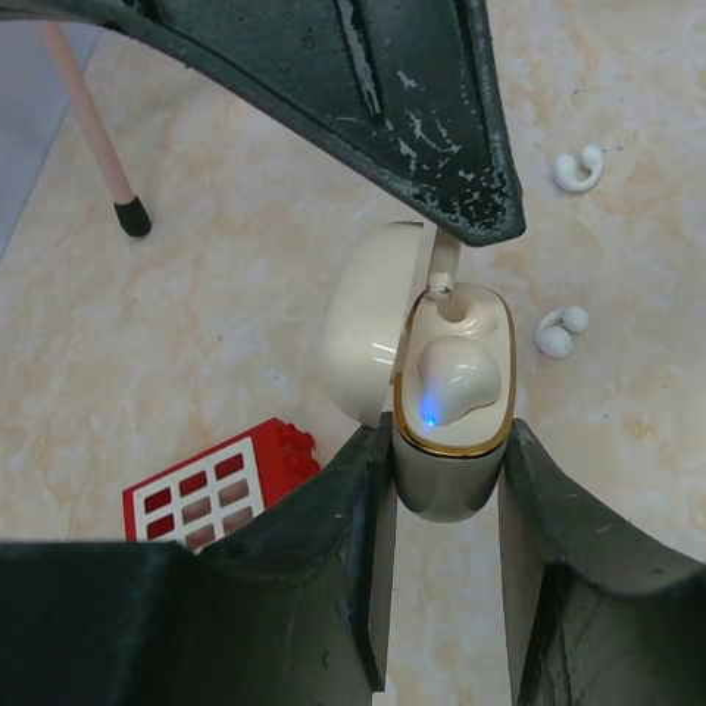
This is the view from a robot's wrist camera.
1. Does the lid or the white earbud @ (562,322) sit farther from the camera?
the white earbud
